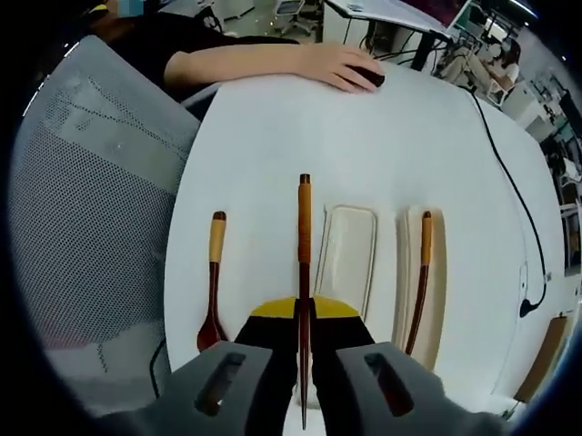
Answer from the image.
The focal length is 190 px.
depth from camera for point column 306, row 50 23.4 cm.
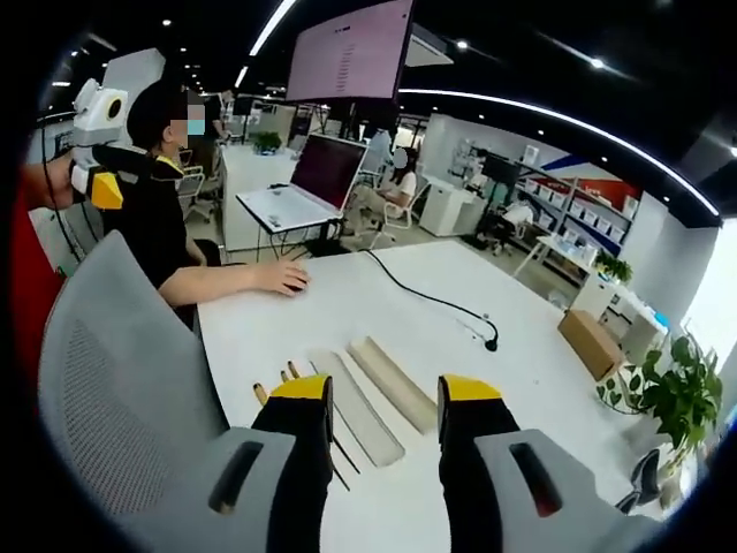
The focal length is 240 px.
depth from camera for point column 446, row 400 8.1 cm.
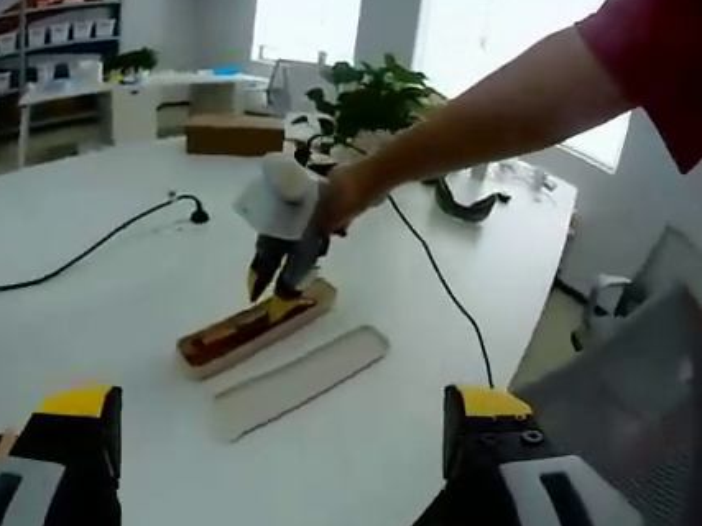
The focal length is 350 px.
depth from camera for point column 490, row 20 196.5 cm.
